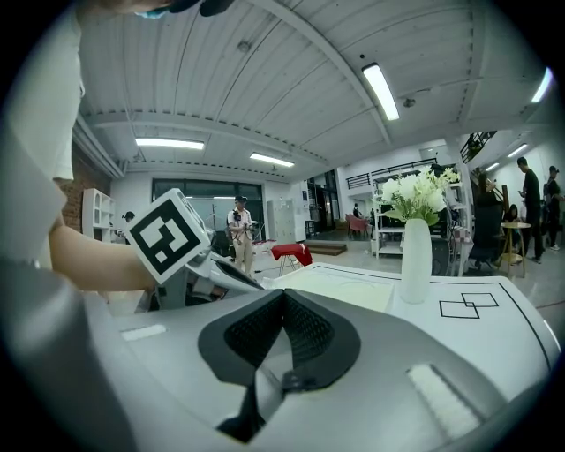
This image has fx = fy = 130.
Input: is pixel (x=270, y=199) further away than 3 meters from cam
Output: yes
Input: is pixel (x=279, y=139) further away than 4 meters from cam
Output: no
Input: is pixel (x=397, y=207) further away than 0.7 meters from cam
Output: no
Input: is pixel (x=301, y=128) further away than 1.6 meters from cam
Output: yes
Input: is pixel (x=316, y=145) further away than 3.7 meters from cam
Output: no
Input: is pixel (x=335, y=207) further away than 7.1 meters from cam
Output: no
